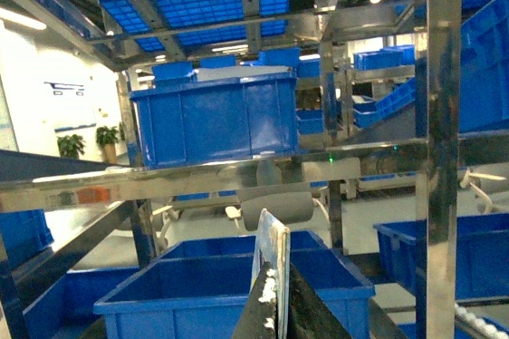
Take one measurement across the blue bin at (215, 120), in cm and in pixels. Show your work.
Real size ~ 32.1 cm
Opposite edges: (140, 129), (294, 111)
Apparent size = sqrt((294 - 140)**2 + (129 - 111)**2) = 155 px
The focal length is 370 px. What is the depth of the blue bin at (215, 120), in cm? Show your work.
Depth = focal length * real size / apparent size = 370 * 32.1 / 155 = 76.6 cm
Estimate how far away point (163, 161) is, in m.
0.779
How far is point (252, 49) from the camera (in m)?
1.130
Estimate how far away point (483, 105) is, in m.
0.521
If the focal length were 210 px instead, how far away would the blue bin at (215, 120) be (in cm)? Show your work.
Depth = focal length * real size / apparent size = 210 * 32.1 / 155 = 43.5 cm
